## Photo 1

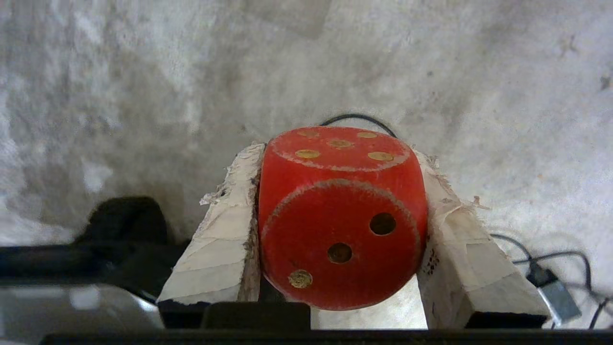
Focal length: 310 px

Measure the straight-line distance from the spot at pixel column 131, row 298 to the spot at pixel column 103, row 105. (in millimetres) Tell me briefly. Estimated: 336 mm.
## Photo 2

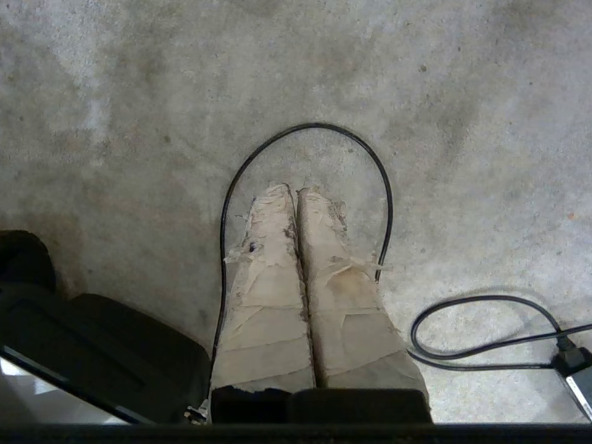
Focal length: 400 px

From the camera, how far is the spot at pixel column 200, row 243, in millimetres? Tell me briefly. Its depth is about 497 mm.
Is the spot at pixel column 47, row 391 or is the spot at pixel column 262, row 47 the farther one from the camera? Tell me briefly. Looks like the spot at pixel column 262, row 47.
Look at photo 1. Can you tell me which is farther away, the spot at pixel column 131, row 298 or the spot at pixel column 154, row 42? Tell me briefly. The farther one is the spot at pixel column 154, row 42.
